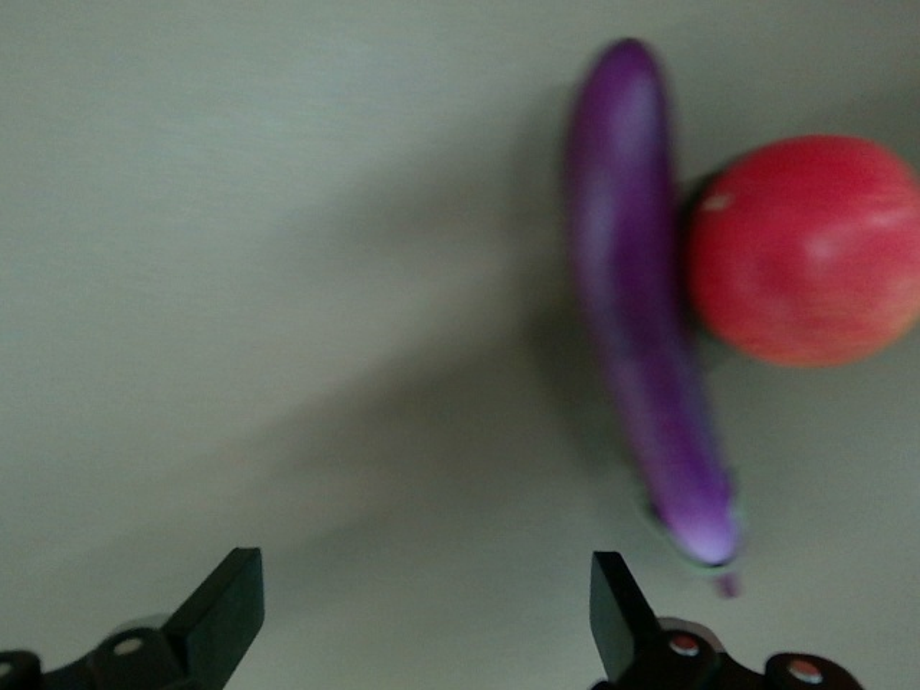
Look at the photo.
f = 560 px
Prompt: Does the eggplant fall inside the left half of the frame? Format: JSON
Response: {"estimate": "no"}

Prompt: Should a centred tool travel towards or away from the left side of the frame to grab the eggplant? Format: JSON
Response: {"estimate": "away from"}

